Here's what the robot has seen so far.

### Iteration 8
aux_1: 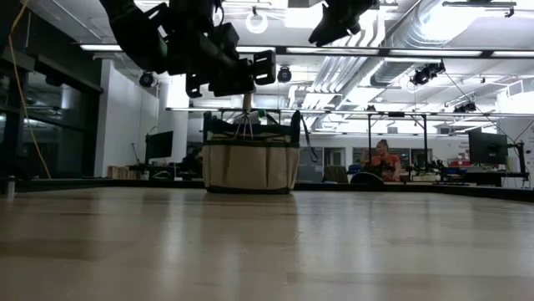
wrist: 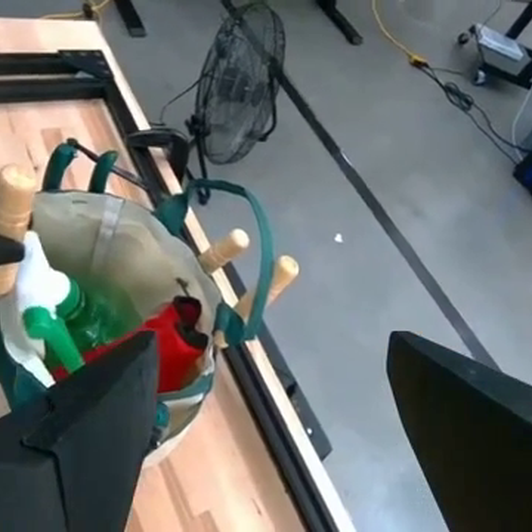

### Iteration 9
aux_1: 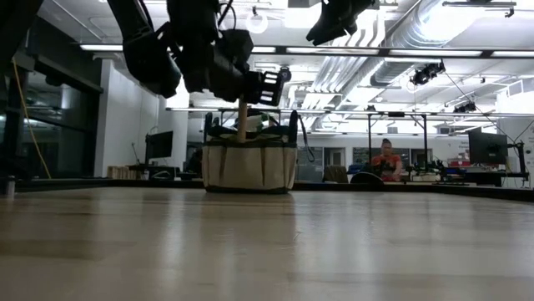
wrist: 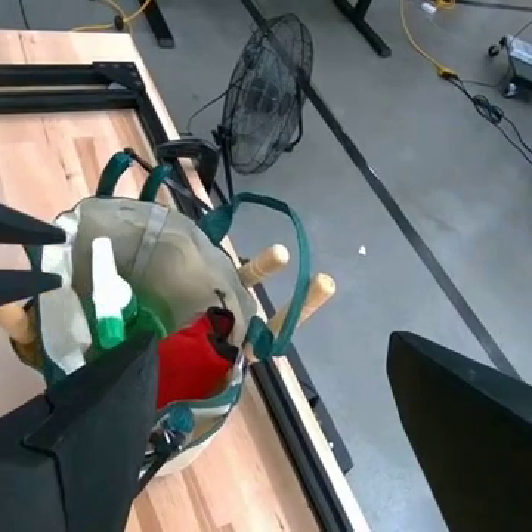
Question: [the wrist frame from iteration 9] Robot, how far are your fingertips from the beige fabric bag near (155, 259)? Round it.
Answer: about 12 in

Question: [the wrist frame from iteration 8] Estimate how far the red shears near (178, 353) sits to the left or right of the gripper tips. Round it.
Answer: left 2 in

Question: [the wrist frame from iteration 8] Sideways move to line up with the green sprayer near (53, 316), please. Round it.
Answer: left 5 in

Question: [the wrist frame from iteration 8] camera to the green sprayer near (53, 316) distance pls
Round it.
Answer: about 11 in

